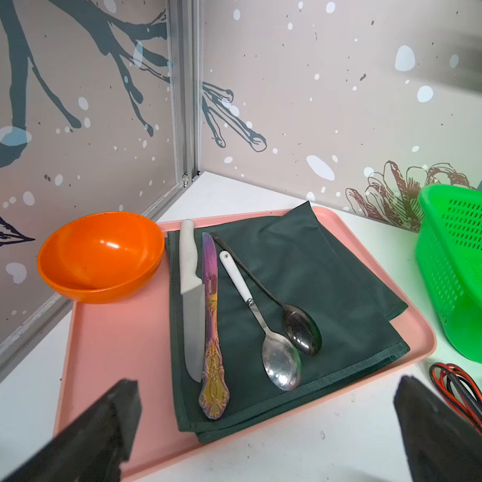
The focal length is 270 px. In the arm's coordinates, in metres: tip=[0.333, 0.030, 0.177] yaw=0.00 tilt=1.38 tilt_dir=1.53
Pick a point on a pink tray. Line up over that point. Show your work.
Pink tray: pixel (105, 358)
Spot straight below the gripper: below the picture
Error right in the picture ≈ -0.127 m
Error up in the picture ≈ 0.089 m
Picture right, in the arm's axes = (cos(yaw), sin(yaw)) = (cos(0.00), sin(0.00)) = (1.000, 0.000)
Picture up, in the arm's axes = (-sin(yaw), cos(yaw)) = (0.000, 1.000)
Move = error right · picture right + error up · picture up = -0.127 · (1.000, 0.000) + 0.089 · (0.000, 1.000) = (-0.127, 0.089) m
New position = tip + move = (0.333, 0.030) + (-0.127, 0.089) = (0.206, 0.119) m
Distance to move = √((-0.127)² + 0.089²) = 0.155 m
Lined up already (within 0.02 m)? 0.155 ≥ 0.02, so no
